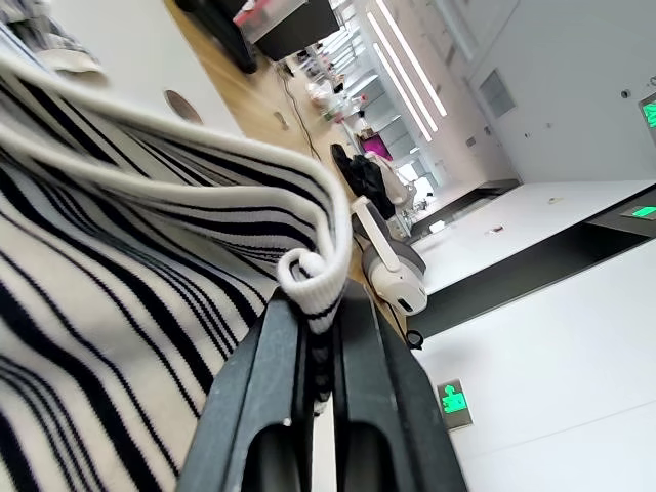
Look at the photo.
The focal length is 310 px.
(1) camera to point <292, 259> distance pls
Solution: 0.073 m.
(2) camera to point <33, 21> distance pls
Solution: 0.199 m.
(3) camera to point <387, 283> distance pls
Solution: 0.569 m.
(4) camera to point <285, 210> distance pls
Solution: 0.084 m.
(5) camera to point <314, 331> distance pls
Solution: 0.070 m.
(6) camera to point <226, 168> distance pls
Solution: 0.084 m.
